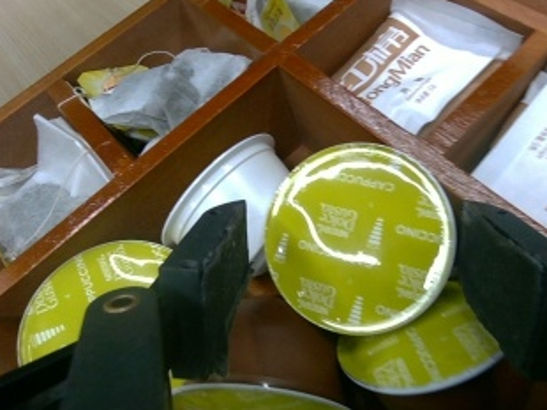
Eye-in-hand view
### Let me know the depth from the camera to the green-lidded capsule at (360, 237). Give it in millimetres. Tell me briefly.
106mm from the camera.

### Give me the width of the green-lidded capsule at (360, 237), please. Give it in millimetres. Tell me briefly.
I'd estimate 53mm.

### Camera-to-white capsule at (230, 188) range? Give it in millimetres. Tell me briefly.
Approximately 116mm.

